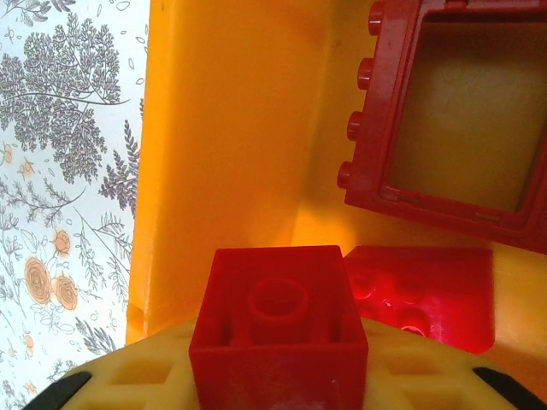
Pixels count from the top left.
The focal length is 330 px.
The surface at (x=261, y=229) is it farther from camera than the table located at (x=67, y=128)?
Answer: No.
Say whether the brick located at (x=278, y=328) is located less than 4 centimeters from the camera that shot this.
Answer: No.
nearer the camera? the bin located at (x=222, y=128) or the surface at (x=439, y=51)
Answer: The bin located at (x=222, y=128) is nearer.
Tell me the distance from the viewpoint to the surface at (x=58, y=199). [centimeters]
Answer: 24.1 centimeters.
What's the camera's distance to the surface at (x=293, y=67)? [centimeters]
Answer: That's 10.9 centimeters.
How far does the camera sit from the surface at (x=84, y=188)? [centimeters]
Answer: The camera is 22.3 centimeters from the surface at (x=84, y=188).
